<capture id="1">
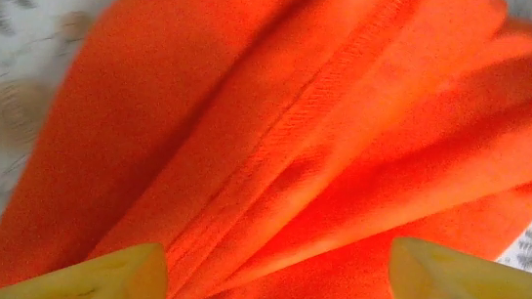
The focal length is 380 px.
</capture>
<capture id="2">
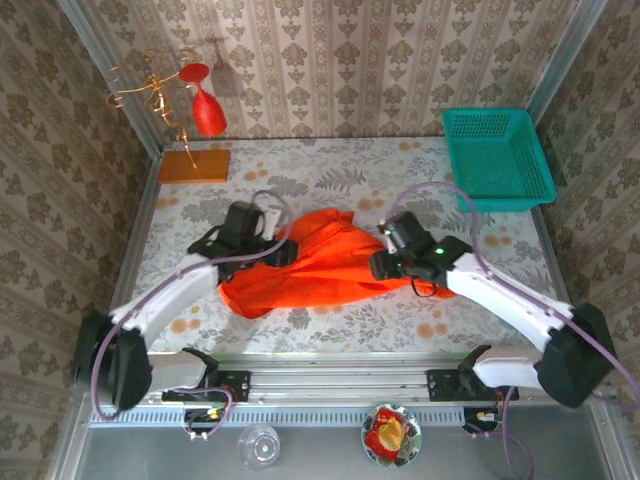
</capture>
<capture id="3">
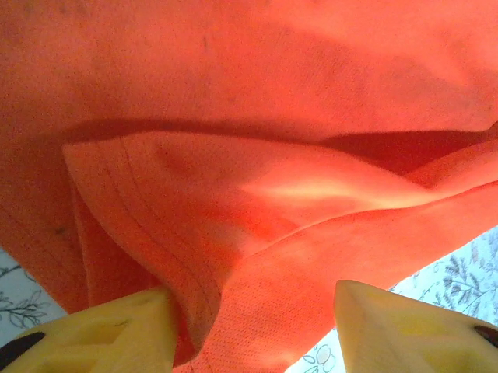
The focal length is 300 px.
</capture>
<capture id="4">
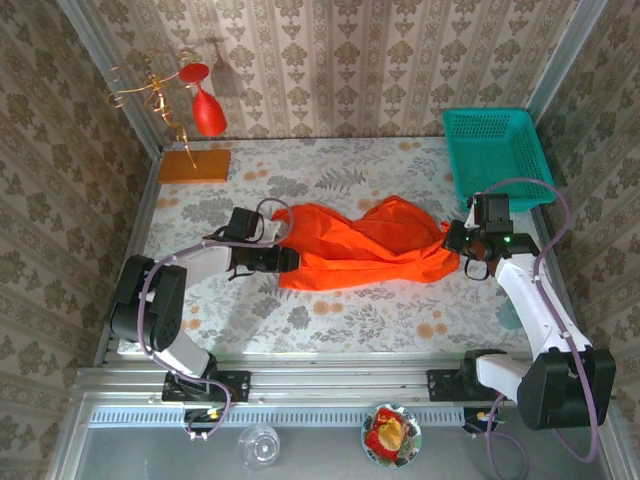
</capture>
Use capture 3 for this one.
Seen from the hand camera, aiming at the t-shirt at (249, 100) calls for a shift up.
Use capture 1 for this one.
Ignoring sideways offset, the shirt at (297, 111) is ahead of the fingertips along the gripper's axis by 9.1 centimeters.
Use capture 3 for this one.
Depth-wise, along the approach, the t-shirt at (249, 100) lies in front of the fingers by 5.8 centimeters.
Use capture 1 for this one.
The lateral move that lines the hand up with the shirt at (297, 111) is 1.0 centimeters right.
